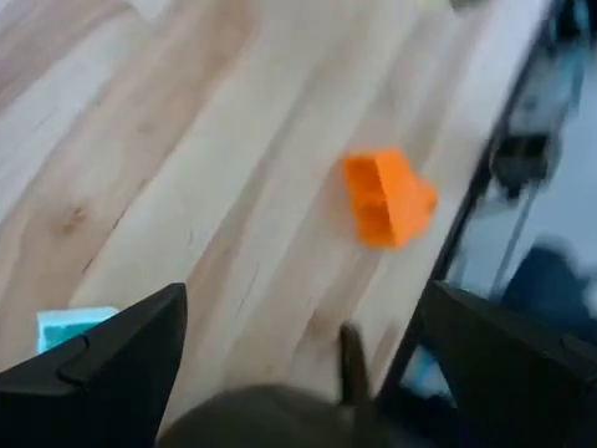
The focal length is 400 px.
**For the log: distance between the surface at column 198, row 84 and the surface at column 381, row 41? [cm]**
14.7 cm

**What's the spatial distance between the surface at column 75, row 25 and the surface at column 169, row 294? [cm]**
14.5 cm

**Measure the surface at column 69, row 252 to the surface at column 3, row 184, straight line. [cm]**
3.8 cm

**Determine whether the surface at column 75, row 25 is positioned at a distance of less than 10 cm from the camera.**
nope

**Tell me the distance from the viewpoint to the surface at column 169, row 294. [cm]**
9.4 cm

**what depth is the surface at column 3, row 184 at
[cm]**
15.7 cm

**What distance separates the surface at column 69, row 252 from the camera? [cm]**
17.4 cm

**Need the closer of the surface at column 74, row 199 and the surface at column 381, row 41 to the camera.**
the surface at column 74, row 199

